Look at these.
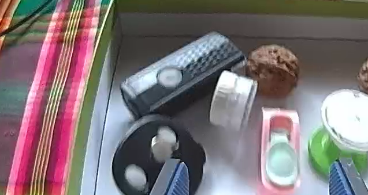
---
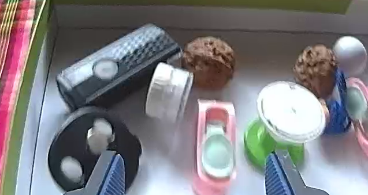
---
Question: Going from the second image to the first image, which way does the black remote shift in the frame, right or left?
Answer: right

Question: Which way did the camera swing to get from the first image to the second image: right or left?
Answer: right

